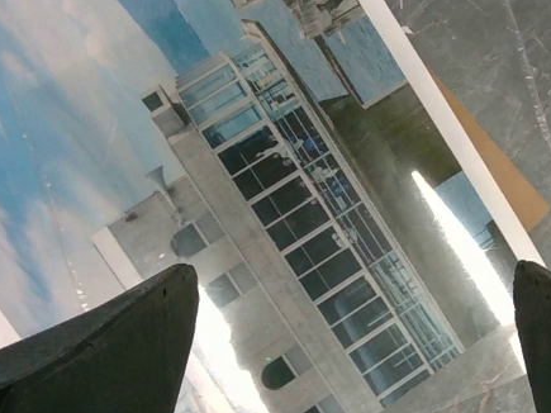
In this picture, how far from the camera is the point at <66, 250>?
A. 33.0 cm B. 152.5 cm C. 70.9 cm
A
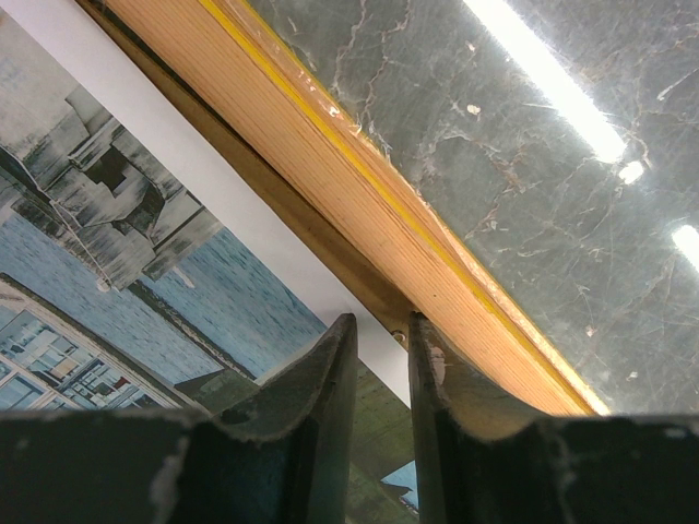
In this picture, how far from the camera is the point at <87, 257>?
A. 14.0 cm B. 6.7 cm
A
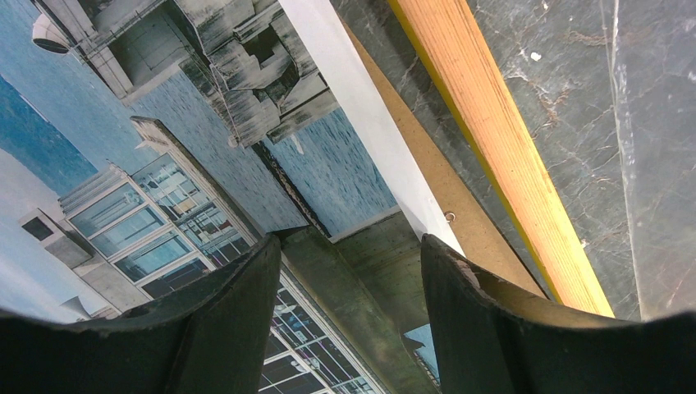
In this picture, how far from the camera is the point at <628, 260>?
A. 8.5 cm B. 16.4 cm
B
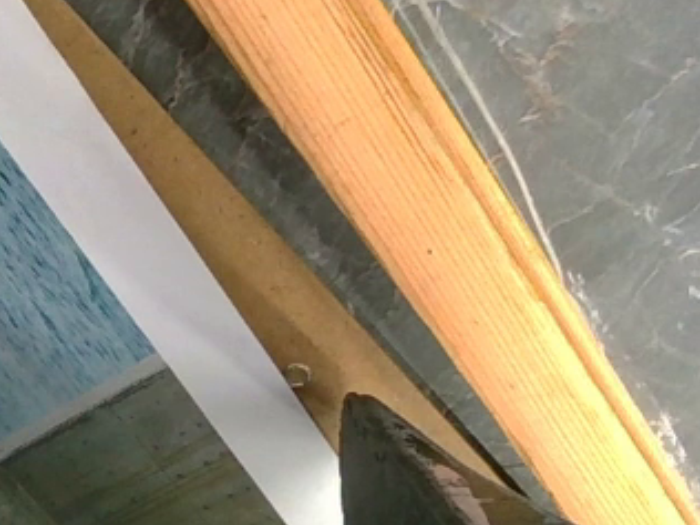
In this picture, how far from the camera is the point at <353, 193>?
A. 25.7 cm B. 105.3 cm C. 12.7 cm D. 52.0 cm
C
